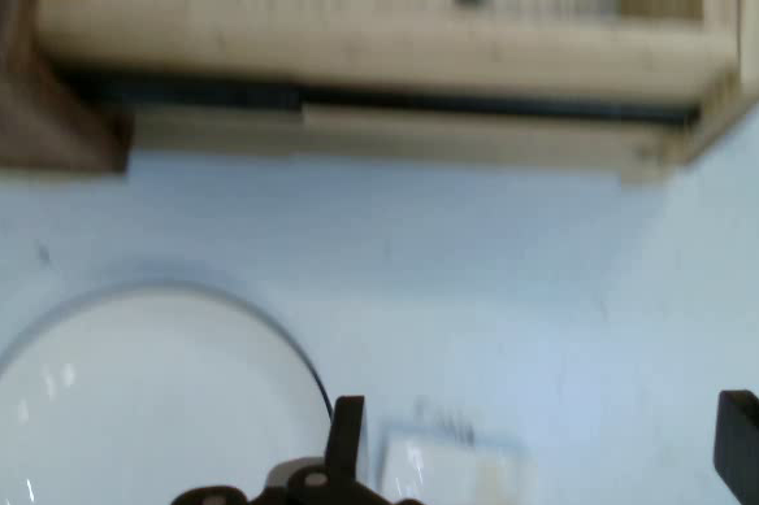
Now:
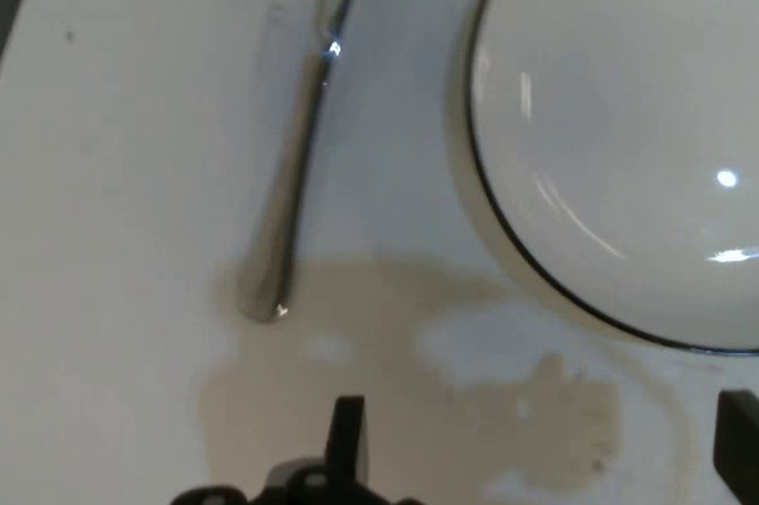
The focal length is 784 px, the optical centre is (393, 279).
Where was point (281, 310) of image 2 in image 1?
out of view
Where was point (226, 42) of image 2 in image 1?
out of view
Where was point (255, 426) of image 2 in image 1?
out of view
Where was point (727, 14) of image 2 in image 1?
[160, 411]
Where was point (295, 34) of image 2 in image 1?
out of view
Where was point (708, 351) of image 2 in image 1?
out of view
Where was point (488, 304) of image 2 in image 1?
out of view
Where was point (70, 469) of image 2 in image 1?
out of view
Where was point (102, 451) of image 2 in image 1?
out of view
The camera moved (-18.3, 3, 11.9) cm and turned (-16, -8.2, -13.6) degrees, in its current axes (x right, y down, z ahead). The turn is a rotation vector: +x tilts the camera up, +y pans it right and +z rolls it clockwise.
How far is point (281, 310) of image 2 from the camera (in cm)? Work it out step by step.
Same point in image 1: out of view, so can't triangulate
Estimated depth ≈ 32.9 cm
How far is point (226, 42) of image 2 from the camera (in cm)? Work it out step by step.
Same point in image 1: out of view, so can't triangulate
Estimated depth ≈ 32.9 cm
